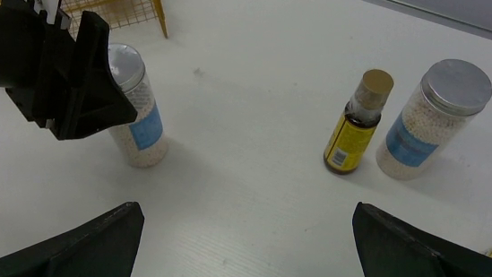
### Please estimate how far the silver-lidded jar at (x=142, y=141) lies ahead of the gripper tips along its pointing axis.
roughly 7.6 inches

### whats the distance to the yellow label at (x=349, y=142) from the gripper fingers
roughly 9.8 inches

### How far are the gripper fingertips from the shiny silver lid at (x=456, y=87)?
roughly 10.2 inches

